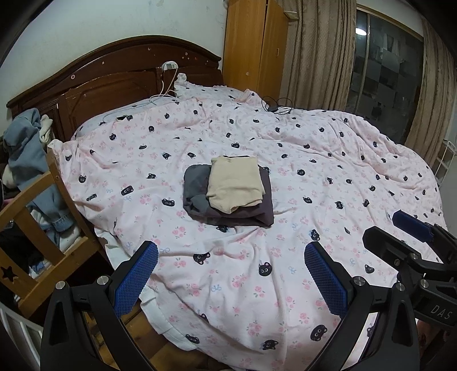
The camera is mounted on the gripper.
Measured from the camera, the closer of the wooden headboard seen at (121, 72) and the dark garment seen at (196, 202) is the dark garment.
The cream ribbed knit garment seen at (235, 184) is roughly 115 mm across.
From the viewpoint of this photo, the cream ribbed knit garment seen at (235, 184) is 363 mm away.
